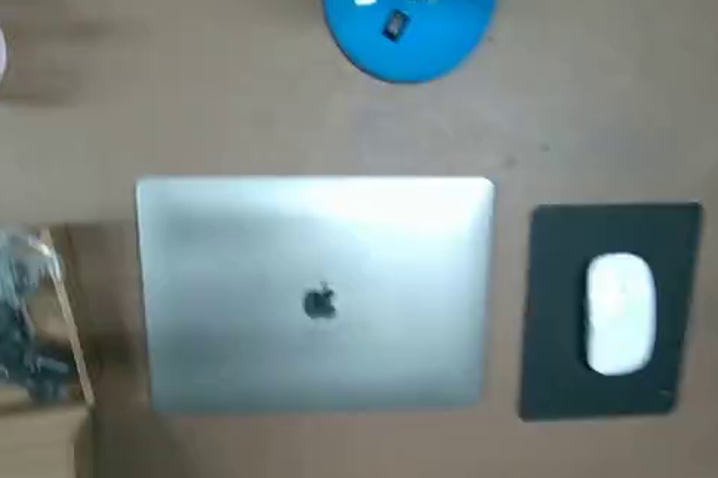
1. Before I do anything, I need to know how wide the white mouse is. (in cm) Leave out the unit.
6.2
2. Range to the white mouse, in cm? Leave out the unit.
51.5
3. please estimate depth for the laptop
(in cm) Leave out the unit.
51.2
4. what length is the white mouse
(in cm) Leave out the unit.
11.3
